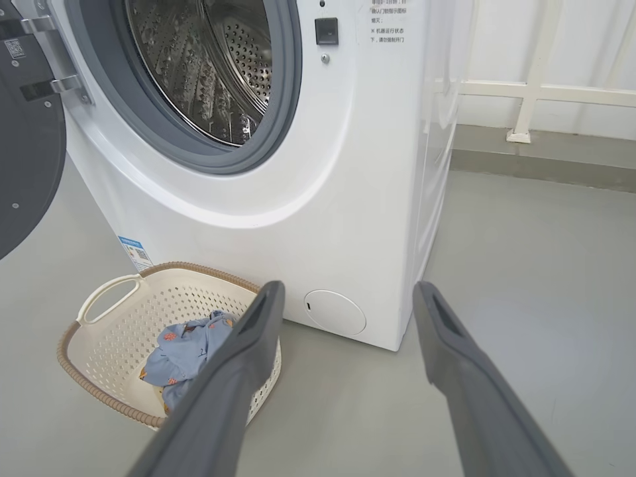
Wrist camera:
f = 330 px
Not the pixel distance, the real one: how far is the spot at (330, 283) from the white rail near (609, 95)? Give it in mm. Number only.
968

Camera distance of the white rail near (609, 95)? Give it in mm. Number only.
822

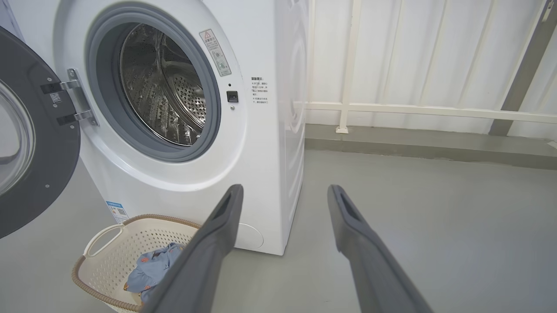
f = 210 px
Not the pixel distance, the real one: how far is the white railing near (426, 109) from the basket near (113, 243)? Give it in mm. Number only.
1375

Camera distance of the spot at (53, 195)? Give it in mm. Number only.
470

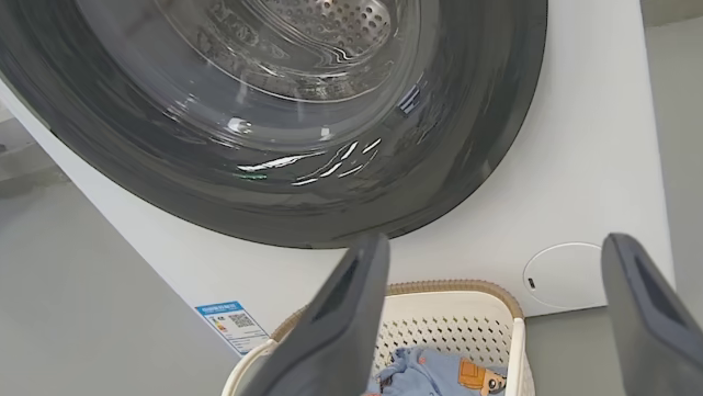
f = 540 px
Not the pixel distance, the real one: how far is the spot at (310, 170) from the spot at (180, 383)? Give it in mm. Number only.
473

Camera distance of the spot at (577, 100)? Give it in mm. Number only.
414

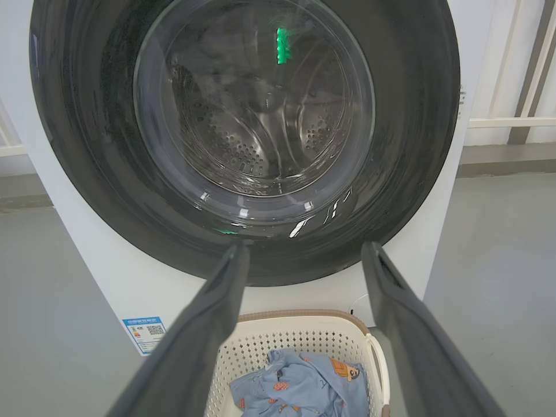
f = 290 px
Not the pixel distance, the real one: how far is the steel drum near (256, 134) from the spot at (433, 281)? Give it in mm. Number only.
594

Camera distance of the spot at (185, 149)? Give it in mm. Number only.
411

